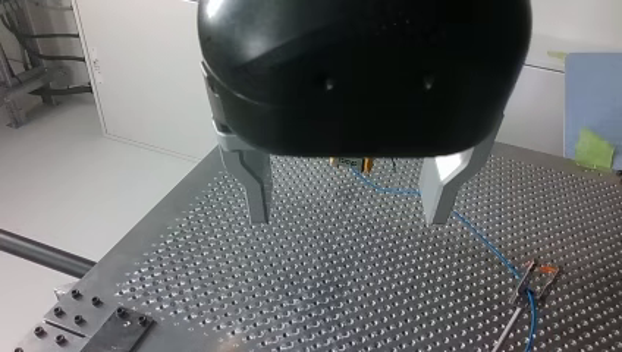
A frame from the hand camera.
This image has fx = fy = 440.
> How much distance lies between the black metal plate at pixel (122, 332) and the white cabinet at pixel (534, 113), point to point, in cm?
118.1 centimetres.
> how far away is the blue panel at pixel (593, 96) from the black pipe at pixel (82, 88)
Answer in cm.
213.9 centimetres.
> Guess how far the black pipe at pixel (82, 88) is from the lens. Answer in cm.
218.8 centimetres.
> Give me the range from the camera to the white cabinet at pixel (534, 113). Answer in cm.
126.1 centimetres.
